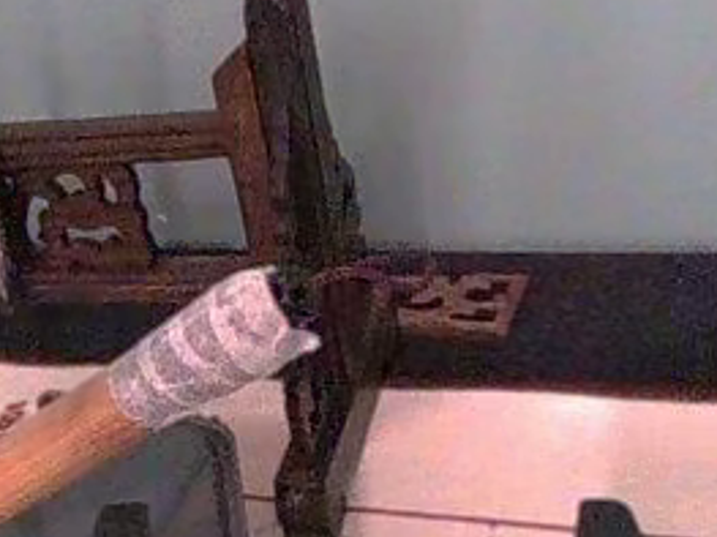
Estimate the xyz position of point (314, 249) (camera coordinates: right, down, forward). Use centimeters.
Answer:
(-1.2, -0.5, 28.7)

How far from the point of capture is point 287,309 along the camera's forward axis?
15.1cm

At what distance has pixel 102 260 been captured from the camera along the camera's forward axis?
31.9 cm

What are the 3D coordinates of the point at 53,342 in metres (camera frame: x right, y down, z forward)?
(-0.114, 0.027, 0.398)

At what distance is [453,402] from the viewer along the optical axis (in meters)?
0.333

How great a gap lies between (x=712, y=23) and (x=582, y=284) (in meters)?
0.098

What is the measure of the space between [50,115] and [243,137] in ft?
0.630

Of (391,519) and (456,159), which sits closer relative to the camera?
(391,519)

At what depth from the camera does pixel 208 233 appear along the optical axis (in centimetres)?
45.1

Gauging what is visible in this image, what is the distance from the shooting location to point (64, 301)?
327 mm

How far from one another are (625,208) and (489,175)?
0.050 meters

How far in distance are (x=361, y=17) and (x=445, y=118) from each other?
0.048 metres

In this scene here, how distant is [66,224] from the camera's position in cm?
31.5

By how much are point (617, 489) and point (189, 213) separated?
0.225m

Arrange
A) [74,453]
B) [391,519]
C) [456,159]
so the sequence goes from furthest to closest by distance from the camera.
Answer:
1. [456,159]
2. [391,519]
3. [74,453]

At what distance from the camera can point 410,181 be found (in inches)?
16.17

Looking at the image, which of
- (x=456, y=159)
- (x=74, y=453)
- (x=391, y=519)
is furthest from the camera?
(x=456, y=159)

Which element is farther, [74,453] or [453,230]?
[453,230]

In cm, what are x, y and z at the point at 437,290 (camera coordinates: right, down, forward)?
(2.8, 0.7, 38.6)

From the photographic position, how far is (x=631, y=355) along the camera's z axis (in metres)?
0.341

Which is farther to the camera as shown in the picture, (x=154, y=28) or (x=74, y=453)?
(x=154, y=28)

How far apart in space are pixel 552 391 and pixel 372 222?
0.124 m

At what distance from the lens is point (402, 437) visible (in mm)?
324
